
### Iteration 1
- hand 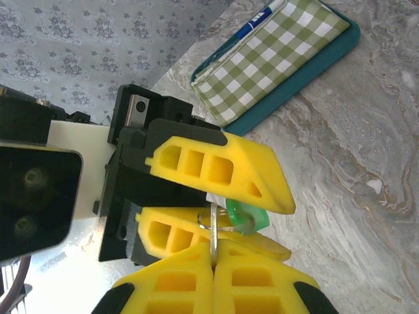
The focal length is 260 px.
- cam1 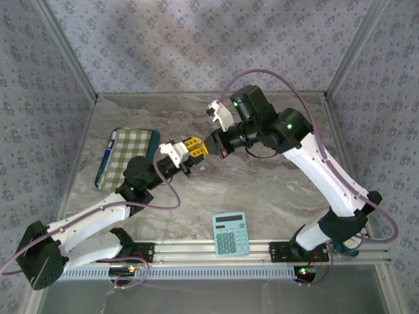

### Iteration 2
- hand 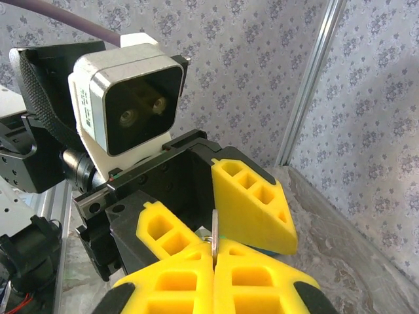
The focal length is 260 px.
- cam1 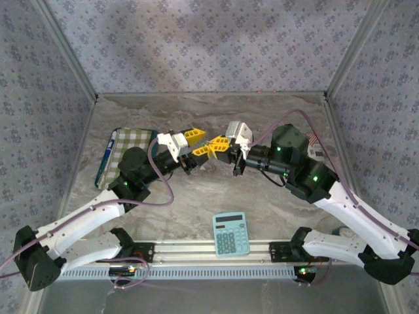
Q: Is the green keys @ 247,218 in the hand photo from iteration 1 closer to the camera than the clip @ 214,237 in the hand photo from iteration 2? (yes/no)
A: No
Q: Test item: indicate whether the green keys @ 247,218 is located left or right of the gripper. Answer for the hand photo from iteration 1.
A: Right
